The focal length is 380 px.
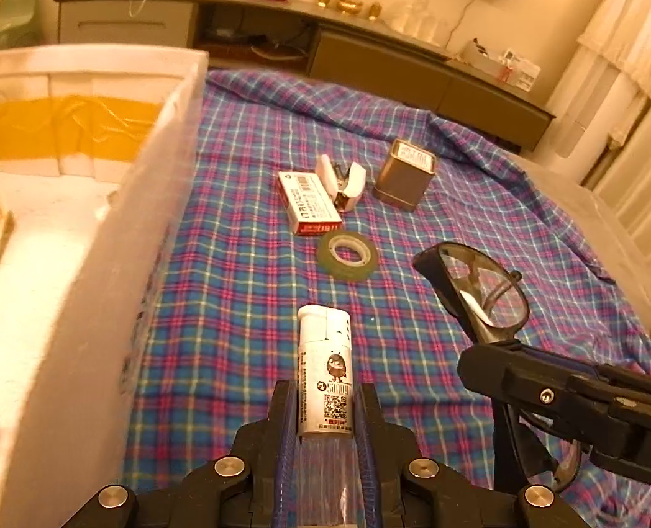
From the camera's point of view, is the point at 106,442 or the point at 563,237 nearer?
the point at 106,442

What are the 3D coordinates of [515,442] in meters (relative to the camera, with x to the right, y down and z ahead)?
(0.076, 0.069, 0.126)

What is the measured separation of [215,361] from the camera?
0.673 feet

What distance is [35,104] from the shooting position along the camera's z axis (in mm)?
221

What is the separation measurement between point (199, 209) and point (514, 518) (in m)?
0.286

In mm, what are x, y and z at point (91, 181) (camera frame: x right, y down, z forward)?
(-198, -74, 278)

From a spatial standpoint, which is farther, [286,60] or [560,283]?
[286,60]

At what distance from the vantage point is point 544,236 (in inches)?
16.11

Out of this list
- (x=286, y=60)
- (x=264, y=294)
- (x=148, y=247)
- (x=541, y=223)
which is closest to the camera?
(x=148, y=247)

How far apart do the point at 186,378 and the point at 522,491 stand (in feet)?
0.577

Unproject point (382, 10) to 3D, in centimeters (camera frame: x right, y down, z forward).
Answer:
(26.5, -118.1, 148.8)

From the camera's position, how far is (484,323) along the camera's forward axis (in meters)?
0.166

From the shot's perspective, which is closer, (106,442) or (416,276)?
(106,442)

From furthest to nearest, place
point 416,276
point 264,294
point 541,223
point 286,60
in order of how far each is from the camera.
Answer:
1. point 286,60
2. point 541,223
3. point 416,276
4. point 264,294

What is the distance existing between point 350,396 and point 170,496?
6.7 cm

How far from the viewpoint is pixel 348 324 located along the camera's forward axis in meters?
0.140

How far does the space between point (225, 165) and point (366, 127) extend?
205mm

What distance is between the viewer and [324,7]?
1.433m

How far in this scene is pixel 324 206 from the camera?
0.311 m

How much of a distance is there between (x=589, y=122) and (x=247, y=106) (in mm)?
1765

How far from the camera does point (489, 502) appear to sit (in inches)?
2.58

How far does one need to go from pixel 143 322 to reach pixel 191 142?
0.409 ft

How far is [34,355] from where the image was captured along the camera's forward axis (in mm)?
170
